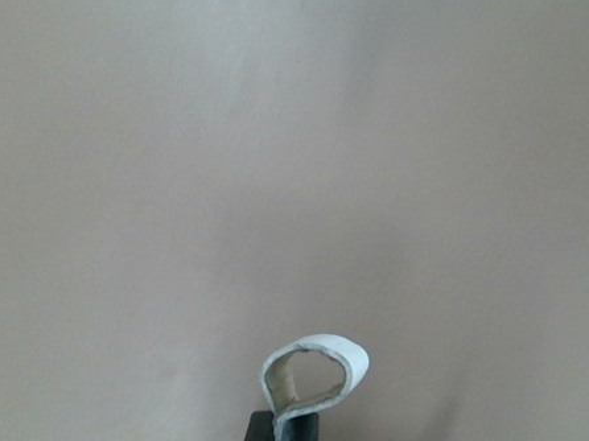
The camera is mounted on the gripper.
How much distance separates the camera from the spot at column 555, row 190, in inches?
14.6 inches
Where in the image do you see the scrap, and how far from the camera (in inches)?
column 314, row 373, 13.3 inches
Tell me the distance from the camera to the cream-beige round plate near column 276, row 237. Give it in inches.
cream-beige round plate not visible
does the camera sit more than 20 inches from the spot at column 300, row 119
nope
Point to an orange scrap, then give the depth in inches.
orange scrap not visible
